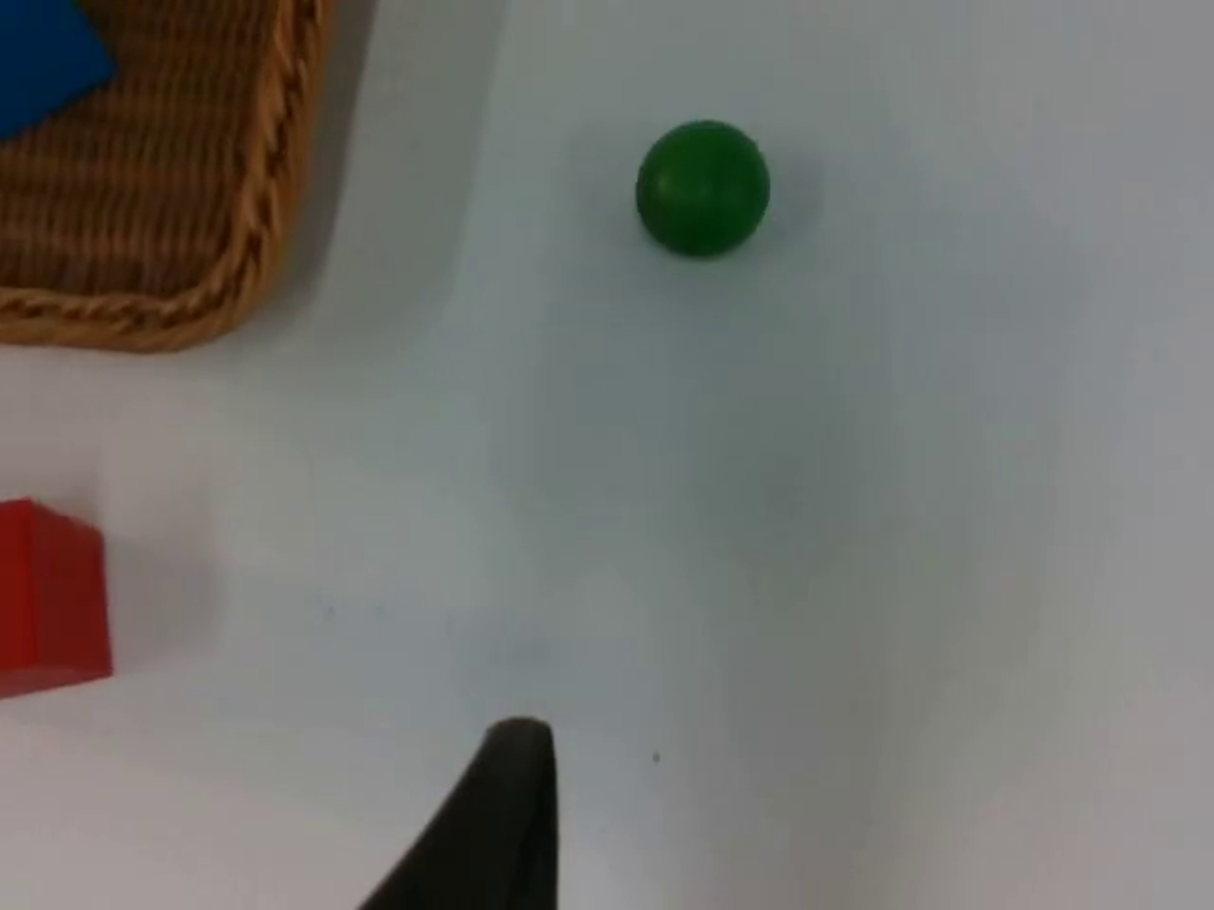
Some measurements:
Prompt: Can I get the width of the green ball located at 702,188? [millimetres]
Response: approx. 43 millimetres

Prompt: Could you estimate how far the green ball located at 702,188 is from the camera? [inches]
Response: approx. 14.6 inches

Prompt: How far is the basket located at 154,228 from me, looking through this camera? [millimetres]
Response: approx. 392 millimetres

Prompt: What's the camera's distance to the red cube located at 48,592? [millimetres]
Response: approx. 335 millimetres

